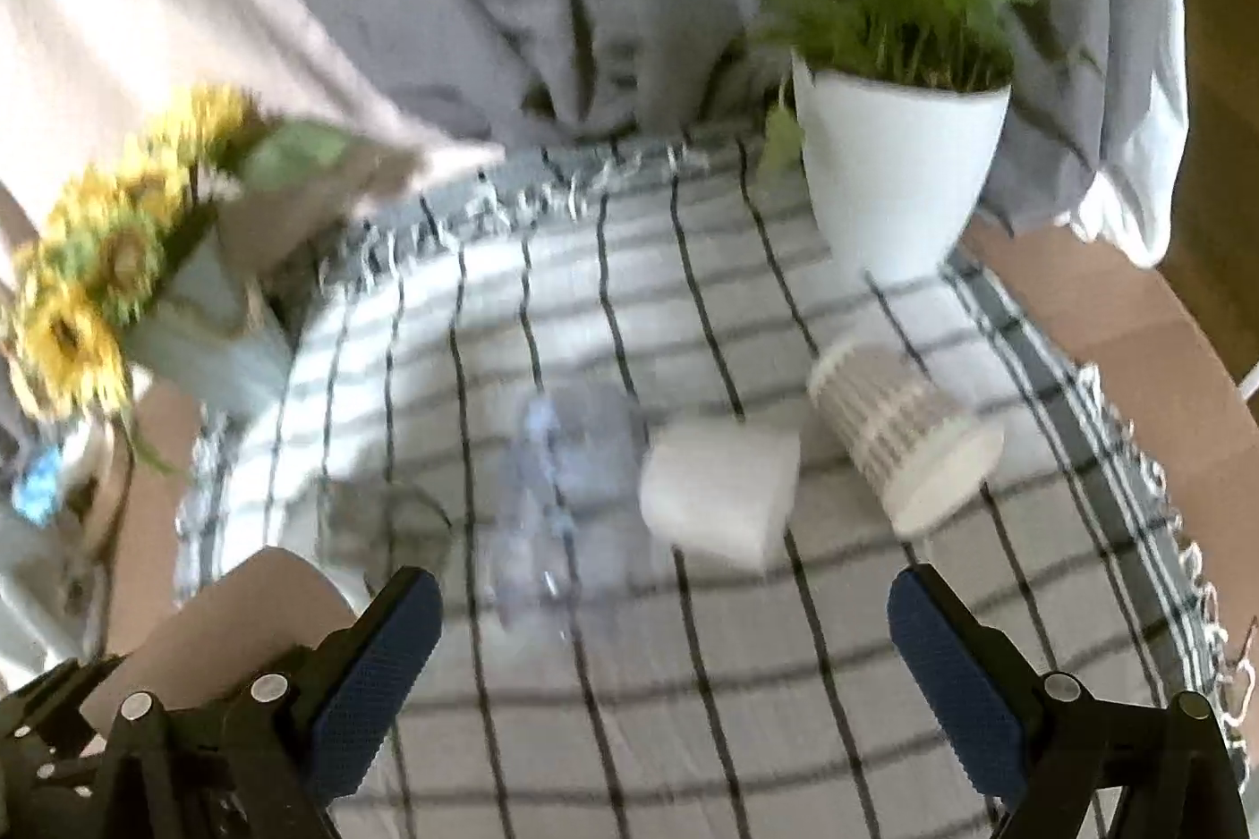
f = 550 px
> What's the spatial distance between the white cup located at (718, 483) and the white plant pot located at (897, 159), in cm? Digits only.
20.7
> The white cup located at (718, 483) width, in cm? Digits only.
6.8
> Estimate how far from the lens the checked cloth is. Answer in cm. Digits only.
21.3
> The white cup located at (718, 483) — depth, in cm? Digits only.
23.3
